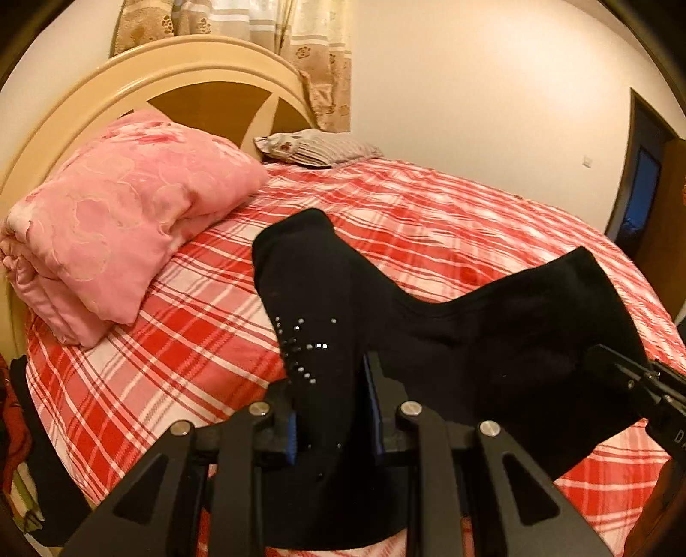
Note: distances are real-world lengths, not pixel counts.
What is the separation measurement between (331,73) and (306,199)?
1.14m

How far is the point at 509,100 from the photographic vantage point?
48.80 inches

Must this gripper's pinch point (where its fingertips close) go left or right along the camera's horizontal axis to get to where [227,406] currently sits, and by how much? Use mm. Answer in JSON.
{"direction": "left", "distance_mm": 97}

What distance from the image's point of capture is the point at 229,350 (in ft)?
0.84

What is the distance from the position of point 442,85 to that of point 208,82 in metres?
1.59

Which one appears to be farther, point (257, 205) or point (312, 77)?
point (312, 77)

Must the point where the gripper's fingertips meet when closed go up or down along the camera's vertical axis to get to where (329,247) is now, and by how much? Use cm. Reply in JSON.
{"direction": "up", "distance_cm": 5.7}

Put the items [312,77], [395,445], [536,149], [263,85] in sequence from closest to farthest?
[395,445], [263,85], [312,77], [536,149]

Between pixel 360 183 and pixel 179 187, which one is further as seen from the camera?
pixel 360 183

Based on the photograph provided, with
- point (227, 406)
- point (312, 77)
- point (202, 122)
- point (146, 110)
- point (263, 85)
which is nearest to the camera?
point (227, 406)

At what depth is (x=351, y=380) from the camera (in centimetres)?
10.1

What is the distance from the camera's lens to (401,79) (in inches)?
52.45

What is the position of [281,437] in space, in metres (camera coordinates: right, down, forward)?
(-0.017, 0.045, 0.072)

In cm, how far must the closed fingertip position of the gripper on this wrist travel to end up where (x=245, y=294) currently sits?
22.7

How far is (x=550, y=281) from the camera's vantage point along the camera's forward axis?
0.487 feet

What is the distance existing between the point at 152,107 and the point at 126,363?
70.5 cm

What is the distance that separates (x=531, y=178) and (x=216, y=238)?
2228mm

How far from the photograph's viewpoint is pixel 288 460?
0.07 metres

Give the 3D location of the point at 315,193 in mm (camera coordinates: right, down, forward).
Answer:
(-49, -253, 634)

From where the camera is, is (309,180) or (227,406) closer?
(227,406)

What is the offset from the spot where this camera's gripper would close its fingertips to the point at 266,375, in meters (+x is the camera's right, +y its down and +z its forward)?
(-0.066, 0.045, 0.107)

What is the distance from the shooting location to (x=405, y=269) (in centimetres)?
40.3

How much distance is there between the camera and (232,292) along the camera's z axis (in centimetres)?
32.5

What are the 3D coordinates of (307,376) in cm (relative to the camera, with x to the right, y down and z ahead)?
(-1.0, 3.1, 9.4)

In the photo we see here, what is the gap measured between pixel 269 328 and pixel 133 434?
0.19 meters

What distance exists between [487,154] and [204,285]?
2050 millimetres

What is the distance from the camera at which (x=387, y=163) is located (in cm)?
108.8
